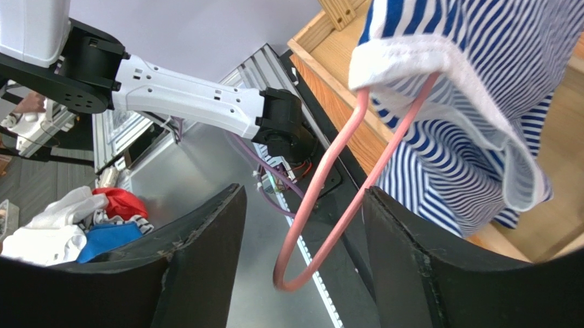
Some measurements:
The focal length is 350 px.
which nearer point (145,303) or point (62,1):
point (145,303)
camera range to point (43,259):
633 mm
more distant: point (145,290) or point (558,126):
point (558,126)
